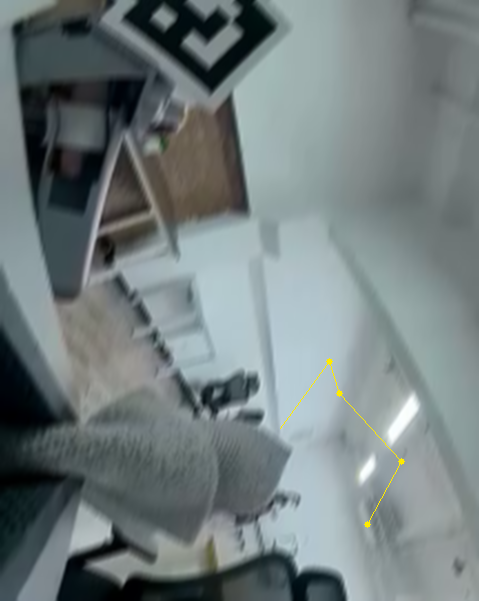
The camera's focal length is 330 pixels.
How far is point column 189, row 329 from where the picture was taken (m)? Approximately 4.2 m
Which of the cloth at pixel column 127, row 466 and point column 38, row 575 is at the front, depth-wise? Point column 38, row 575
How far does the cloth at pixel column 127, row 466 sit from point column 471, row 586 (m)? Approximately 5.0 m
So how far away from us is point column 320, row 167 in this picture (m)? Approximately 3.1 m
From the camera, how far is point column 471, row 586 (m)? Approximately 2.5 m
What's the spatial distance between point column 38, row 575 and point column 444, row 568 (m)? Approximately 5.5 m
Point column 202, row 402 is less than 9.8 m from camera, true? Yes
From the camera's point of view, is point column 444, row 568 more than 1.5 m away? Yes
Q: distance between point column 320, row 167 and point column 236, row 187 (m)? Approximately 0.7 m
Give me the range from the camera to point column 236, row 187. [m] Approximately 3.2 m
